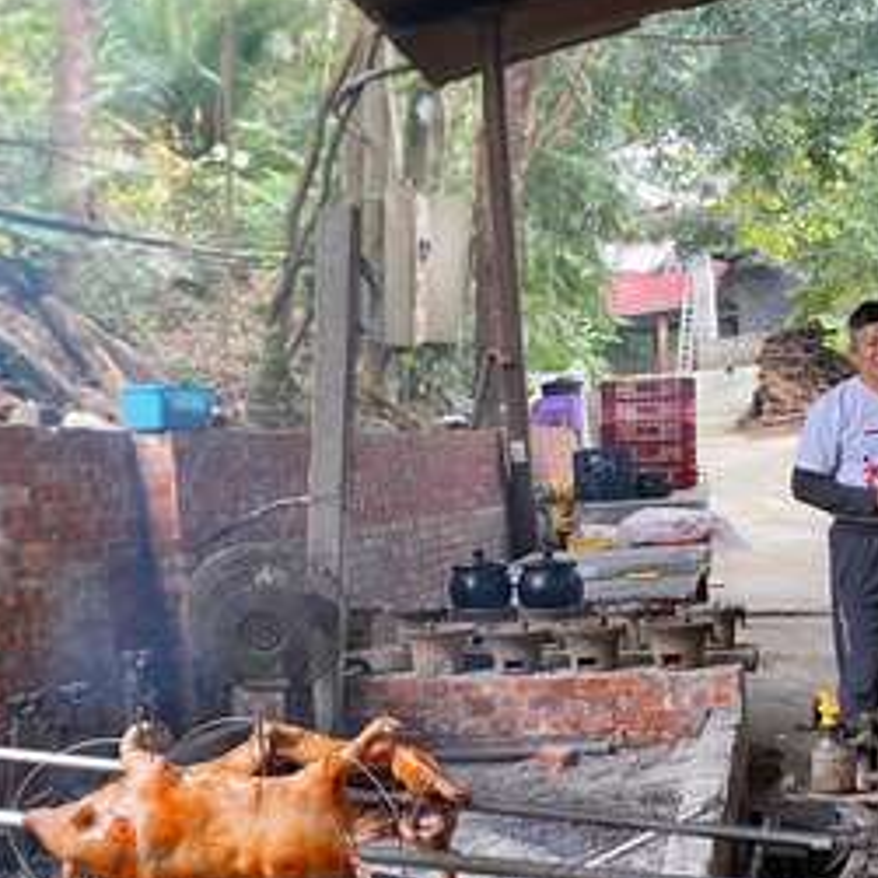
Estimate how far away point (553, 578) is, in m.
6.266
